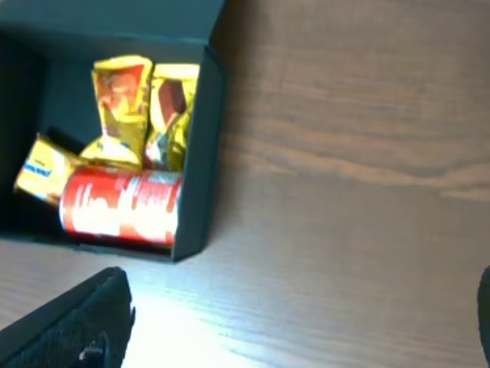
**How far is the crinkled yellow snack packet @ (120, 72) from where the fingertips are in centimeters?**
36.7

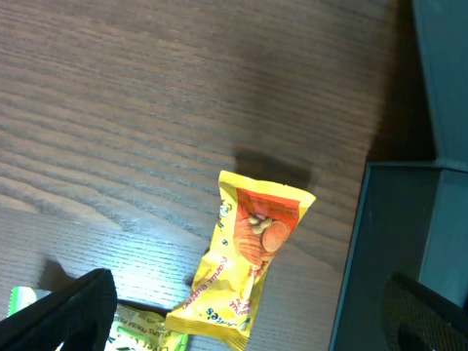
**How far is the crinkled yellow snack packet @ (264, 208) from where the fingertips are in centimeters?**
10.6

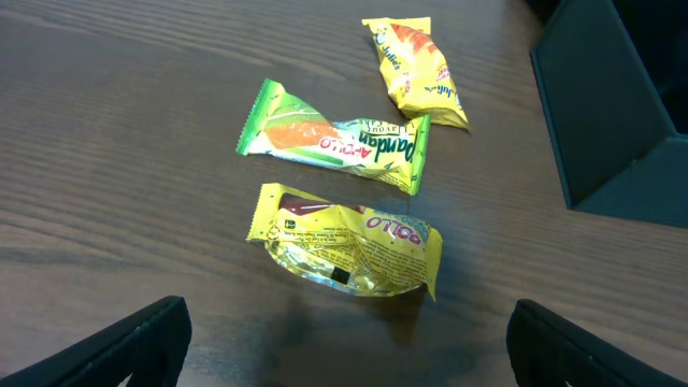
**How far is the crinkled yellow snack packet @ (363, 251) from where the fingertips are in centimeters?**
9.0

